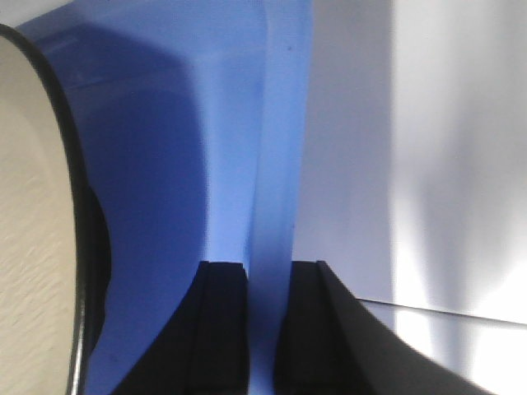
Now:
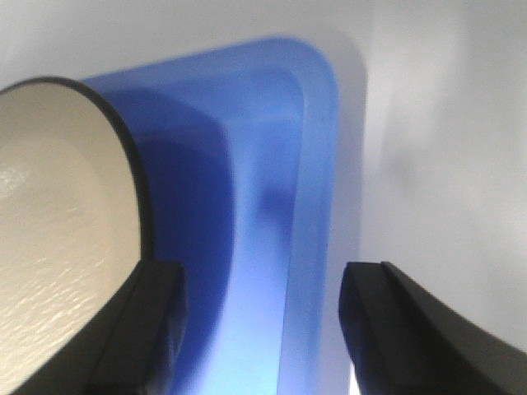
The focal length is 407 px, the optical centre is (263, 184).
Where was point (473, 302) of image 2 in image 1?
[492, 35]
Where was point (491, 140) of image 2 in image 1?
out of view
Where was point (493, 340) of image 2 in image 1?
on the gripper
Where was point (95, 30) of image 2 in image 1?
out of view
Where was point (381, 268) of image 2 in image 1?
on the gripper
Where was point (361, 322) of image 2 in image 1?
on the gripper
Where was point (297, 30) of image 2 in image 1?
out of view
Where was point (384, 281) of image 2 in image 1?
on the gripper
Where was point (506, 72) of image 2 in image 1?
out of view
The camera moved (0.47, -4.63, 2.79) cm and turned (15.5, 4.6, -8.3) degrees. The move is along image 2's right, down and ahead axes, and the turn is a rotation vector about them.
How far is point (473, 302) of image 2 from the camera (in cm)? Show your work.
In image 1: (492, 35)
Lens distortion: small
Without the rotation = (492, 35) rotated by (-15.5, -4.6, 8.3) degrees = (451, 183)
Disparity in y = 183 - 302 = -119 px
Pixels from centre = 183 - 184 = -1 px
Depth = (focal length * move down - pixels from centre * move ahead) / disparity = (407 * (-4.63) - (-1) * 2.79) / (-119) = (-1884.41 - (-2.79)) / (-119) = -1881.62 / (-119) = 15.8 cm
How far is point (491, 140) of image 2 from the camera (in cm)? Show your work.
In image 1: out of view, so can't triangulate
Depth ~ 17.2 cm
